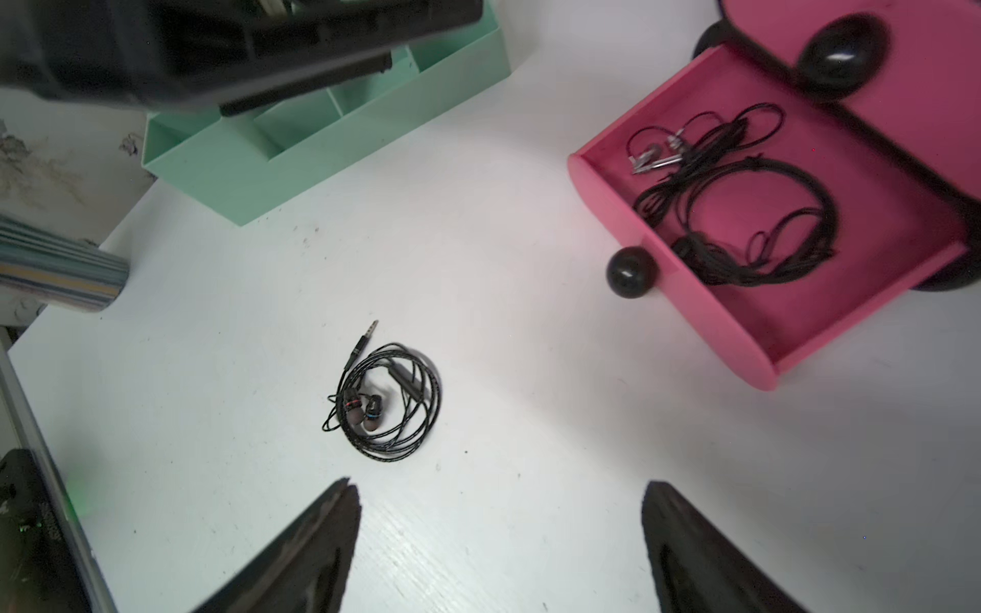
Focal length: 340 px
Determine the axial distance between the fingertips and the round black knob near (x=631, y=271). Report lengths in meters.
~0.13 meters
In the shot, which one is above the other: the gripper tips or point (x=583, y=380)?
point (x=583, y=380)
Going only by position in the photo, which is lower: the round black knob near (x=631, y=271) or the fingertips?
the fingertips
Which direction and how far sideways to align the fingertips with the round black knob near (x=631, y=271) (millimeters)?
right 82 millimeters
